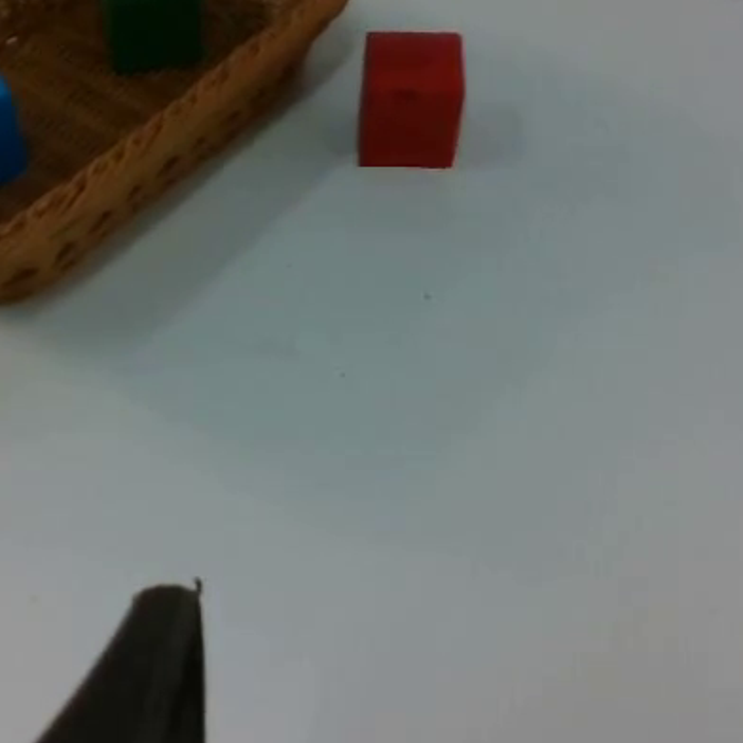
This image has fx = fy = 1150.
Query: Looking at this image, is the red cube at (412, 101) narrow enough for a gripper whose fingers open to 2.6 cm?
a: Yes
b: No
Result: b
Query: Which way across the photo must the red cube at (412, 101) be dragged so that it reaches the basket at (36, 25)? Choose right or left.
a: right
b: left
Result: b
